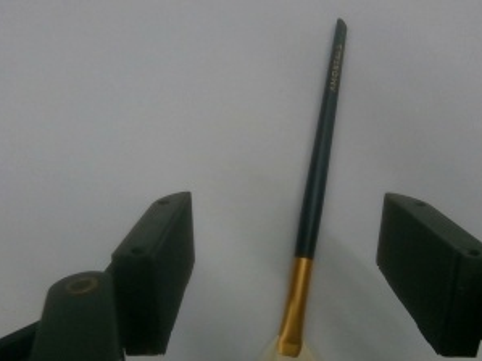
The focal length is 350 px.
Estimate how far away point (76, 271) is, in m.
0.15
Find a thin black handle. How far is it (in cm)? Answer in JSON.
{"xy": [315, 189], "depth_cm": 14.4}
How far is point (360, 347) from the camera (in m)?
0.14
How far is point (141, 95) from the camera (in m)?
0.16
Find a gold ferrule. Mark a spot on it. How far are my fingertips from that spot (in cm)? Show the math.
Where the fingertips would meet: pixel (281, 213), depth ≈ 11.2 cm
Gold ferrule: pixel (289, 345), depth ≈ 13.0 cm
Ahead = object depth - fingertip depth = 13.0 - 11.2 = 1.8 cm
Right of the fingertips ≈ 0.4 cm
Down from the fingertips ≈ 5.0 cm
Total distance = sqrt(ahead^2 + right^2 + down^2) = sqrt(1.8^2 + 0.4^2 + 5.0^2) = 5.3 cm
